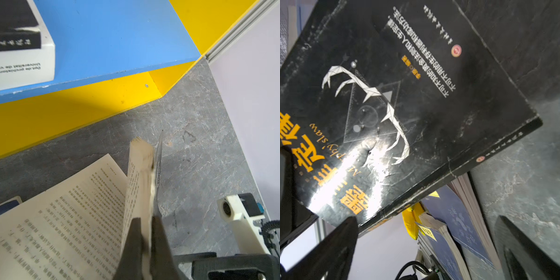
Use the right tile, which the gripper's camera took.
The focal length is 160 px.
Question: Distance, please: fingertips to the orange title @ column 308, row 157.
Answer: About 11.6 centimeters from the orange title @ column 308, row 157.

